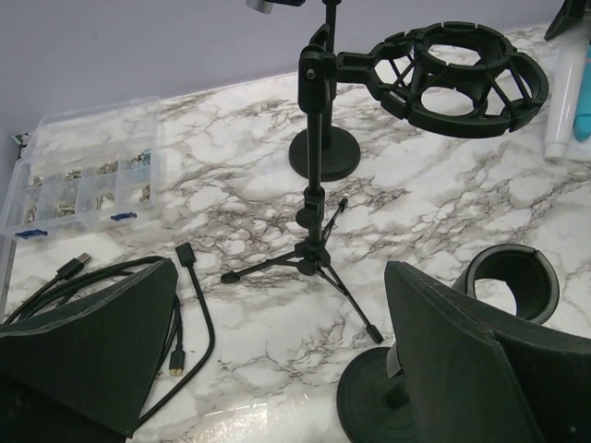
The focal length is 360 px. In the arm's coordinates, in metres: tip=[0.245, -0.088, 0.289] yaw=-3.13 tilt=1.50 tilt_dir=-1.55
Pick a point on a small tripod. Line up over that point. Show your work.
Small tripod: at (312, 258)
Going straight down, the gripper lands at: (299, 398)
Gap right in the picture: about 0.016 m
Gap up in the picture: about 0.131 m
Picture right, in the arm's axes = (cos(yaw), sin(yaw)) = (cos(-3.13), sin(-3.13)) = (-1.000, -0.012)
Picture up, in the arm's axes = (-sin(yaw), cos(yaw)) = (0.012, -1.000)
Move = gap right * picture right + gap up * picture up = 0.016 * (-1.000, -0.012) + 0.131 * (0.012, -1.000) = (-0.014, -0.131) m
Target = tip + move = (0.245, -0.088) + (-0.014, -0.131) = (0.231, -0.219) m
Distance to move = sqrt((-0.014)^2 + (-0.131)^2) = 0.132 m
Lined up before moving (within 0.02 m)? 0.132 >= 0.02, so no
